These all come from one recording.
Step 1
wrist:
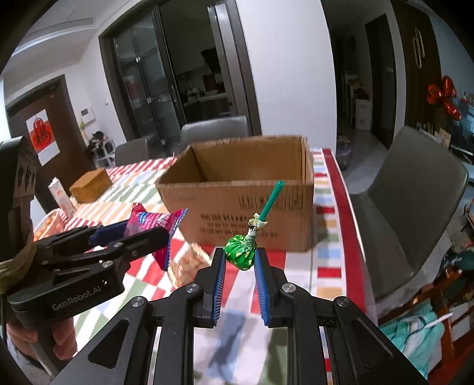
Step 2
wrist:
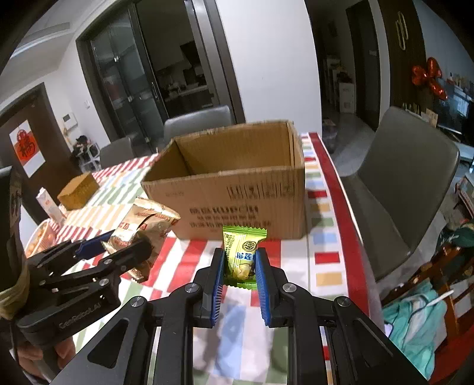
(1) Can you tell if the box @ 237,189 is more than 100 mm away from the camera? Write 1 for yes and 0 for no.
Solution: 1
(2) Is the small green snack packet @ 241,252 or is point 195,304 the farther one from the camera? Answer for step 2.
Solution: Of the small green snack packet @ 241,252 and point 195,304, the camera is farther from the small green snack packet @ 241,252.
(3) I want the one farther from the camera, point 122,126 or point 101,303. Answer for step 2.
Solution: Given point 122,126 and point 101,303, the farther one from the lens is point 122,126.
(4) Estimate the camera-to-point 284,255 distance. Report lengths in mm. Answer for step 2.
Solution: Measured from the camera, point 284,255 is 278 mm away.
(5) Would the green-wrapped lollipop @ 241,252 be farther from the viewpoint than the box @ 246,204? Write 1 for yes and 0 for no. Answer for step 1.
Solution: 0
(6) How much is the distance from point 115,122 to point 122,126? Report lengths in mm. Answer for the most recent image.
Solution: Measured point to point, point 115,122 and point 122,126 are 109 mm apart.
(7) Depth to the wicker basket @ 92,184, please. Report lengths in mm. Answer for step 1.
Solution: The camera is separated from the wicker basket @ 92,184 by 618 mm.
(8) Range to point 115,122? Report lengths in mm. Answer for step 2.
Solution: The range from the camera to point 115,122 is 1570 mm.
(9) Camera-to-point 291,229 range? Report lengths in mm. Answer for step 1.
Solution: Point 291,229 lies at roughly 254 mm from the camera.
